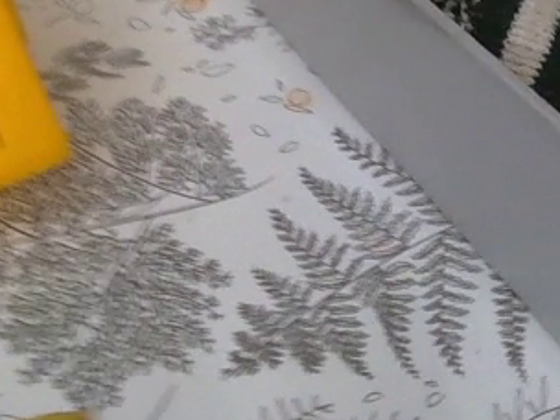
The depth of the surface at [312, 151] is 0.241 m.
From the camera's viewpoint, the closer of the surface at [142, 188] and the grey tray at pixel [406, 96] is the grey tray at pixel [406, 96].
The range from the camera to the surface at [466, 69] is 0.160 m.
Relative to the camera, the surface at [518, 387] sits at a depth of 0.196 m.
The estimated depth of the surface at [555, 282] from the camera is 0.181 m.
In this image, the depth of the surface at [470, 240] is roughly 0.216 m.
Judging by eye, the surface at [548, 411] is 0.191 m from the camera.
